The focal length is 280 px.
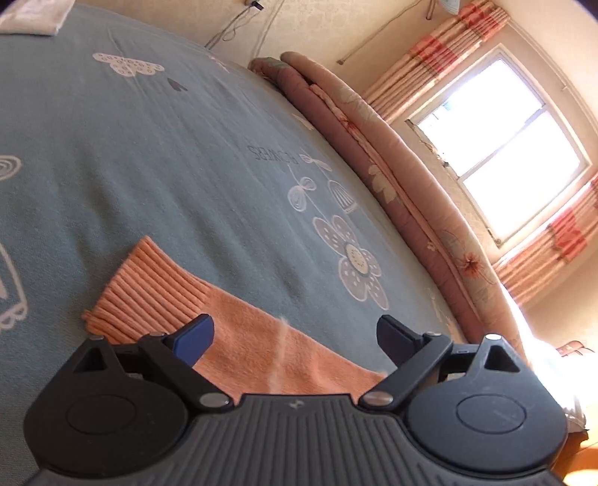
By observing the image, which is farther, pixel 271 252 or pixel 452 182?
pixel 452 182

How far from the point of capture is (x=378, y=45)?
6.000 feet

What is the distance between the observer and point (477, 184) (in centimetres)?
205.0

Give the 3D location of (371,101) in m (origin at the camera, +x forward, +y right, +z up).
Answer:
(2.079, 0.646, 1.295)

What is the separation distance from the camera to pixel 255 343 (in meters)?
0.182

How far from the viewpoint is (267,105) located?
2.037ft

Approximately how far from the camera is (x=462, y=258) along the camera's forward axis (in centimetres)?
75.6

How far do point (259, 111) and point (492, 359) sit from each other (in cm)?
59.4

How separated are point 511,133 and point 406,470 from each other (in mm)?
2824

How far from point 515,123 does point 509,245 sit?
1.136m

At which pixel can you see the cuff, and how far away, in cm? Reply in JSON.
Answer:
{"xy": [146, 288], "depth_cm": 14.6}

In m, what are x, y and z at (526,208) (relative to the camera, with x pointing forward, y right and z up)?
(1.850, 2.077, 0.402)

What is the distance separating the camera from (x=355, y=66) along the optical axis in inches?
78.11

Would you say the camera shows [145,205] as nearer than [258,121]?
Yes

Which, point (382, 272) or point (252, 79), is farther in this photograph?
point (252, 79)

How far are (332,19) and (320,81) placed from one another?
110.5 cm

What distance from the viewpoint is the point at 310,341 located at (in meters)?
0.222

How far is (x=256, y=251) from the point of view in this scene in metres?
0.256
